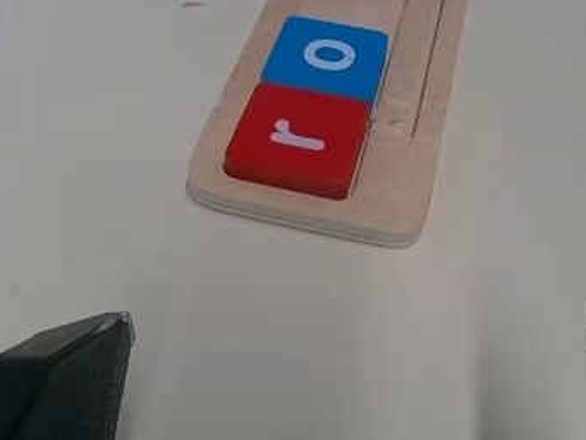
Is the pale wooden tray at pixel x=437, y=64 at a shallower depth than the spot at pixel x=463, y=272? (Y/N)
N
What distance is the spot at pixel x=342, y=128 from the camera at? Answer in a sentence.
Measured from the camera, the spot at pixel x=342, y=128 is 17.2 cm away.
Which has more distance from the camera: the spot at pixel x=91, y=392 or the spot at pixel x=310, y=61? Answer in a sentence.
Of the spot at pixel x=310, y=61 and the spot at pixel x=91, y=392, the more distant from the viewpoint is the spot at pixel x=310, y=61.
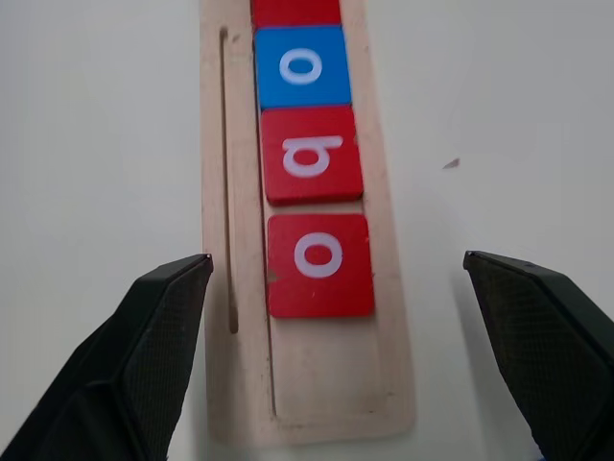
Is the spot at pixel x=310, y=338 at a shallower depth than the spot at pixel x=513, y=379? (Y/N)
N
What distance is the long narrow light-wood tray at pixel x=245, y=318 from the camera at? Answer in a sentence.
Measured from the camera, the long narrow light-wood tray at pixel x=245, y=318 is 12.1 cm away.
